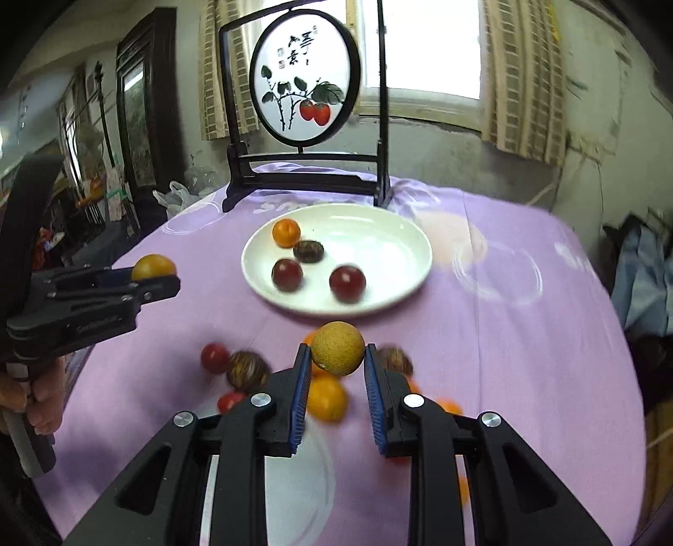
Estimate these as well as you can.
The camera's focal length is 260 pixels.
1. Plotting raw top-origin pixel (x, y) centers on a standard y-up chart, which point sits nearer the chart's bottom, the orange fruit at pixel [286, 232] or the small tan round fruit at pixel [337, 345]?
The orange fruit
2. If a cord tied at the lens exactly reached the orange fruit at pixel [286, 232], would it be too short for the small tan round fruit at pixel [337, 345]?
No
